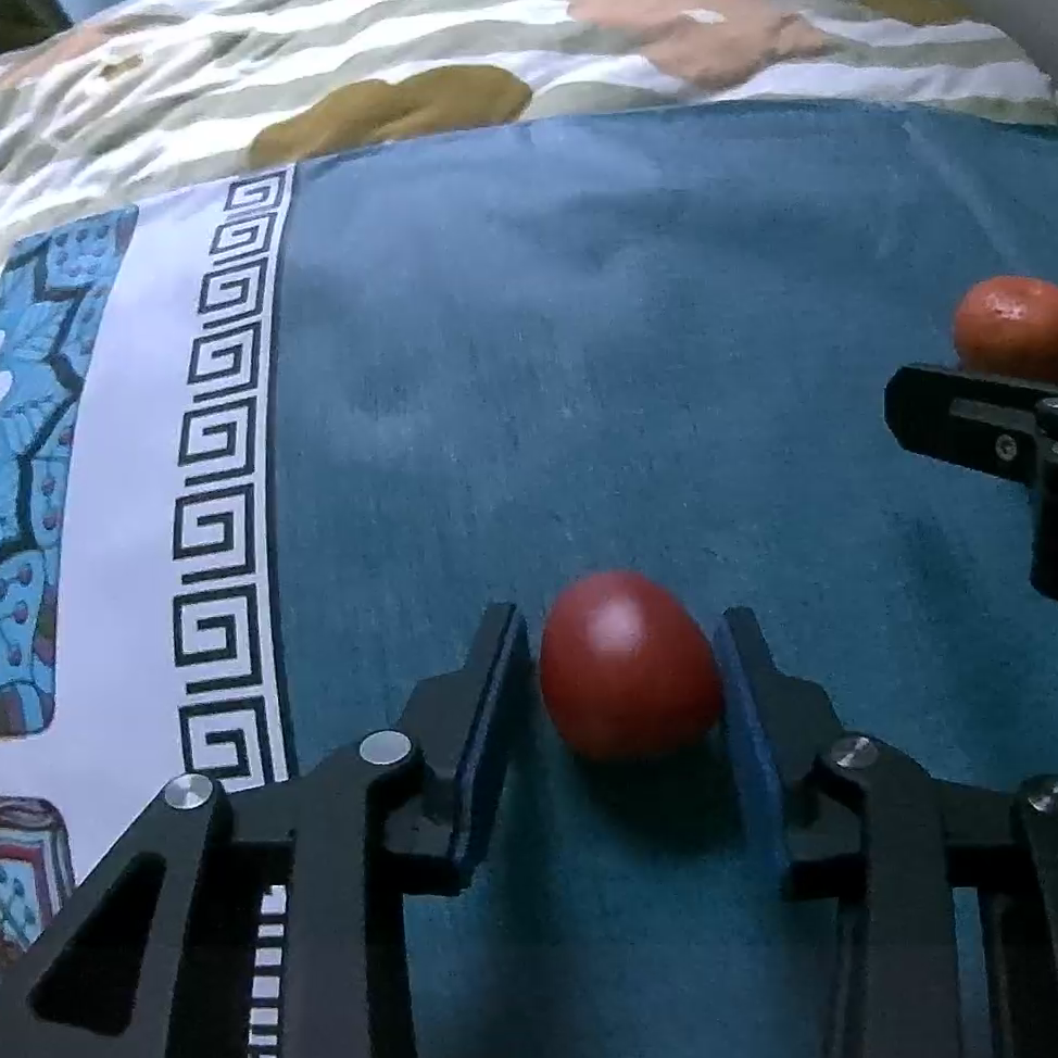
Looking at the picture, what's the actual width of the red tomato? 1.2 inches wide.
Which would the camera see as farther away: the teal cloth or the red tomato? The more distant is the teal cloth.
